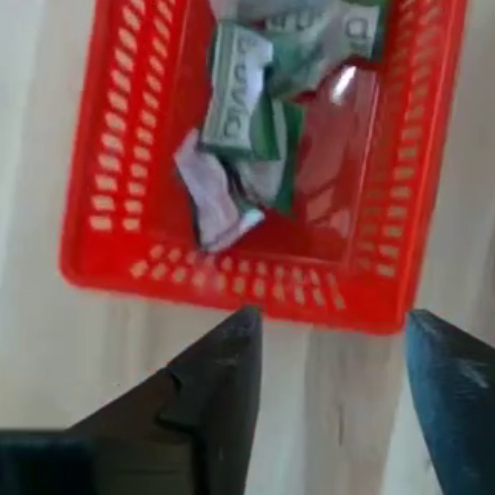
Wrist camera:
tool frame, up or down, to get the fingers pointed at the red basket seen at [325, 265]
Down
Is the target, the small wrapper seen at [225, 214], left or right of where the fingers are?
Left
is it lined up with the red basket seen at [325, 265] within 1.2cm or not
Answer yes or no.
No
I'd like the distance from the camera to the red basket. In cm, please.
21.3cm
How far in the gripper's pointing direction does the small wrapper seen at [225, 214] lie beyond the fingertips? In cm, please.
9.5cm
